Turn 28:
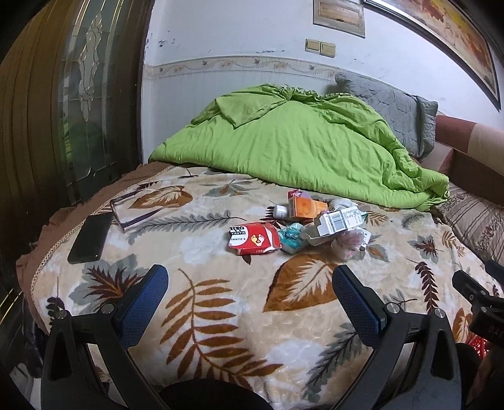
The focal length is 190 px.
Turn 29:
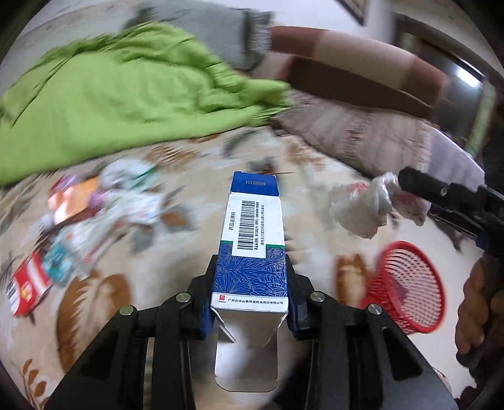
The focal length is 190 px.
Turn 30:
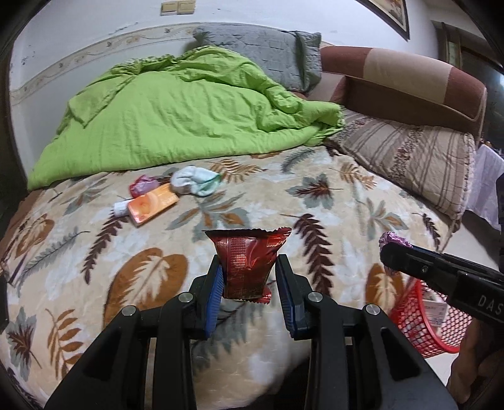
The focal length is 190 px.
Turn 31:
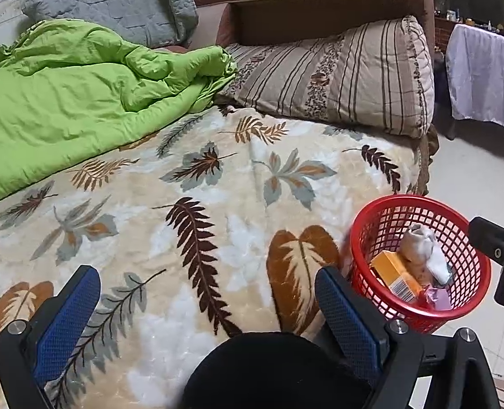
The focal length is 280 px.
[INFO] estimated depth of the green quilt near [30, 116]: 52.1 cm
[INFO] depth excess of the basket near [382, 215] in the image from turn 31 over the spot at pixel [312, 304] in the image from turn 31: 8.3 cm
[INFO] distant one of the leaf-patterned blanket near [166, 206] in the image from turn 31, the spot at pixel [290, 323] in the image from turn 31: the leaf-patterned blanket near [166, 206] in the image from turn 31
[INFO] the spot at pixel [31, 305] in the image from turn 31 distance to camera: 24.2 cm
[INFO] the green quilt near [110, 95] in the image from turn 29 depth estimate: 37.7 cm
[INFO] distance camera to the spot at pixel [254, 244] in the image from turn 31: 33.0 cm
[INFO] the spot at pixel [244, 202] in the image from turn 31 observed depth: 39.3 cm
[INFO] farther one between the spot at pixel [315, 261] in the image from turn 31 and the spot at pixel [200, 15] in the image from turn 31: the spot at pixel [200, 15] in the image from turn 31
